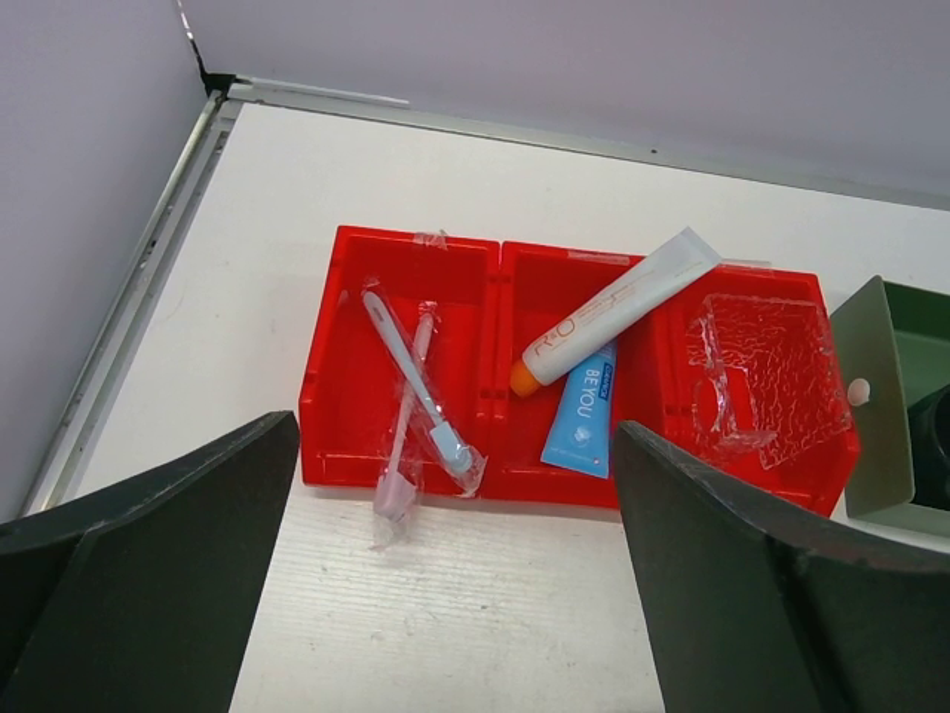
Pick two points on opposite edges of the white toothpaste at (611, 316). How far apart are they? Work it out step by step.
Physical size ≈ 3.1 cm
Endpoints: (596, 295), (621, 330)
Apparent size = sqrt((621 - 596)^2 + (330 - 295)^2) = 43 px
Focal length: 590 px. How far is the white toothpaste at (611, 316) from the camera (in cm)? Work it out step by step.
Distance from the camera = focal length * physical size / apparent size = 590 * 3.1 / 43 = 42.5 cm
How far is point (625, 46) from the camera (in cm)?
53.1
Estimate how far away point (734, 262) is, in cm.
53.2
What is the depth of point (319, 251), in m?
0.509
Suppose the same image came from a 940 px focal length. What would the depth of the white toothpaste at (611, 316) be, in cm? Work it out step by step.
Distance from the camera = focal length * physical size / apparent size = 940 * 3.1 / 43 = 67.8 cm
